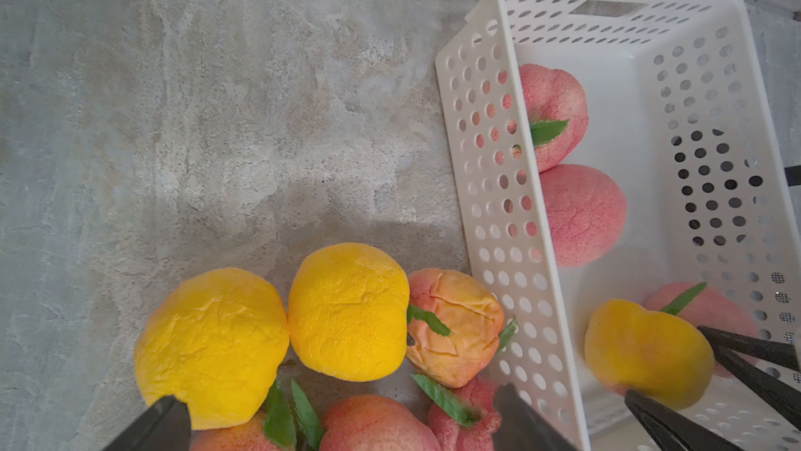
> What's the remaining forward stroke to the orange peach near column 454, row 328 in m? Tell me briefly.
Close to 0.097 m.
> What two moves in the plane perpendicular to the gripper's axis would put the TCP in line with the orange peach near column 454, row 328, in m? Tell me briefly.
Go 0.062 m to the right and 0.074 m down.
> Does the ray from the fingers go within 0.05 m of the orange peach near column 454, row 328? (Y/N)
N
